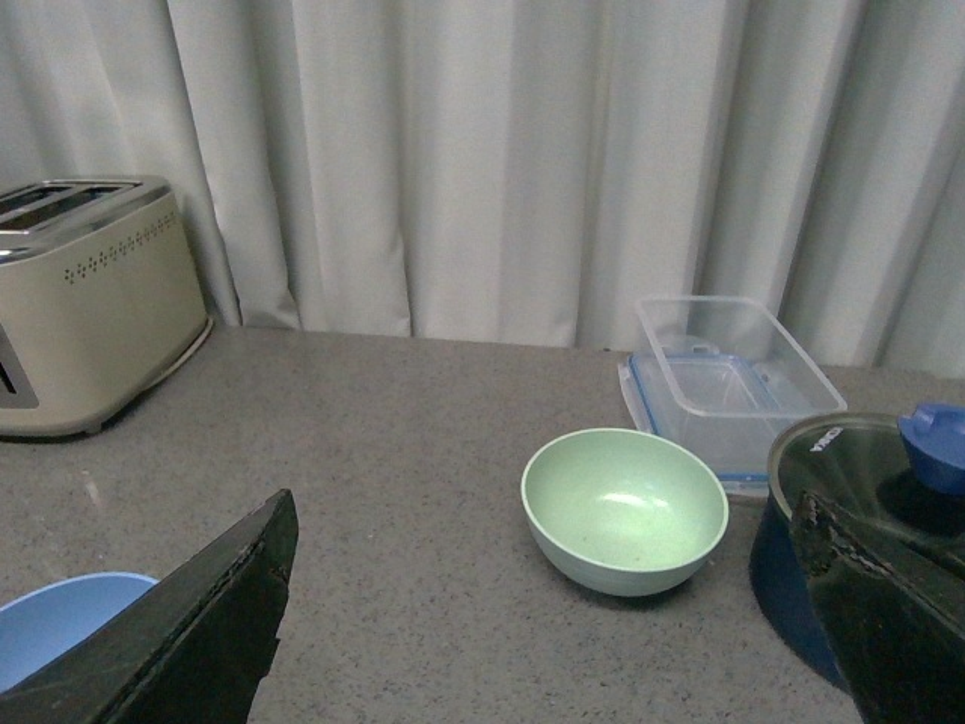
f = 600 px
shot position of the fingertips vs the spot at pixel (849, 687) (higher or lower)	higher
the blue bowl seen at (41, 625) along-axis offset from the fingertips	13.2 centimeters
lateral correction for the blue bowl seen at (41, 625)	left
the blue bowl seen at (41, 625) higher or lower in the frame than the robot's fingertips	lower
